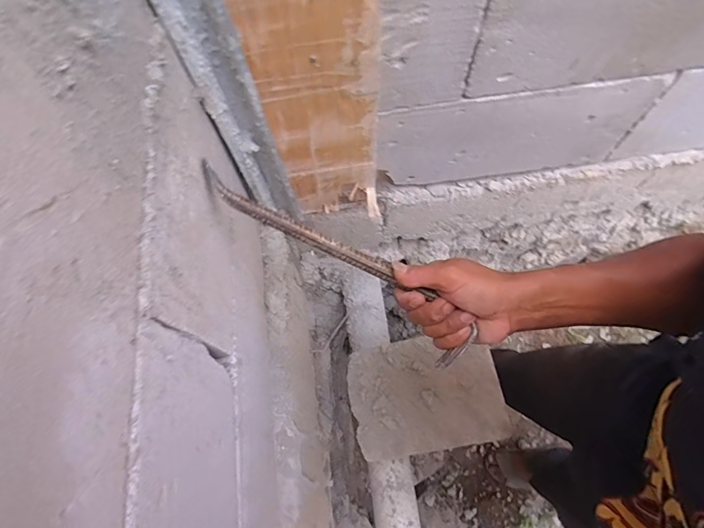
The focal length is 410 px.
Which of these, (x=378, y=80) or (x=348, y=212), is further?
(x=348, y=212)

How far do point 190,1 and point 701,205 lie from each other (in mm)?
1135

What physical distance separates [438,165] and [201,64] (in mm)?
408

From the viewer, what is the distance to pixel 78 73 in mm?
215

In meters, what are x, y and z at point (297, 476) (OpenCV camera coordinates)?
(-0.078, 0.305, 0.593)

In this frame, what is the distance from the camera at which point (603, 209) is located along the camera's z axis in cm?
90.5

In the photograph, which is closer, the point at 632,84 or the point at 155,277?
the point at 155,277

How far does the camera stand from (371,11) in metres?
0.392

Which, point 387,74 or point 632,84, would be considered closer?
point 387,74

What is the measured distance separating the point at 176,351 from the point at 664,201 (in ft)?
3.358

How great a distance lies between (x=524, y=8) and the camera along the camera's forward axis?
1.387 feet

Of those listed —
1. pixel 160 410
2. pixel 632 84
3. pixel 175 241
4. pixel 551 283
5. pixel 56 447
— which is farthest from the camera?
pixel 632 84

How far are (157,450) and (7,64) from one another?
21.0cm

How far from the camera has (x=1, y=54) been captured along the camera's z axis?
0.539 feet

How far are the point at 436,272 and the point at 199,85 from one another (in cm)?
28.9

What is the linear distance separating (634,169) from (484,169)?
0.937 ft

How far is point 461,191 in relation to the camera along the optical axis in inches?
29.79

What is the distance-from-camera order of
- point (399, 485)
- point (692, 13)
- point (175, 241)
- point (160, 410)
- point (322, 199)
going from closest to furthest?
point (160, 410)
point (175, 241)
point (692, 13)
point (322, 199)
point (399, 485)

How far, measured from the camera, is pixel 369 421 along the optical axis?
764mm

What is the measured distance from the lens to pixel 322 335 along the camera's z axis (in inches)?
40.61

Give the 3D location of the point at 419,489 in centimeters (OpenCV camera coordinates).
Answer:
(21.1, 70.4, 128.4)

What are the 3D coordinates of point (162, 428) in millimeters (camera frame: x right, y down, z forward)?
(-118, 103, 258)

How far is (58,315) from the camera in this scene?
17.9cm
